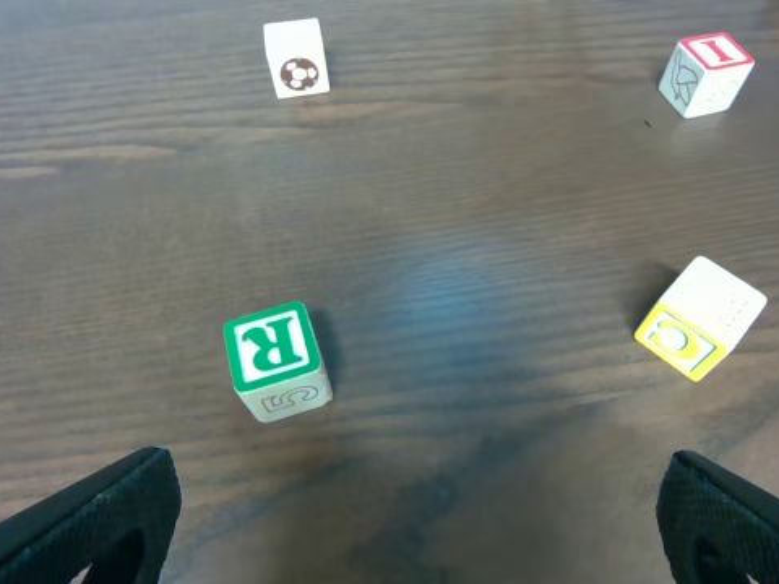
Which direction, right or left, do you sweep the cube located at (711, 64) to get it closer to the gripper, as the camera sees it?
left
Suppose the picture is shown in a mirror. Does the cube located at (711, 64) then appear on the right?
no
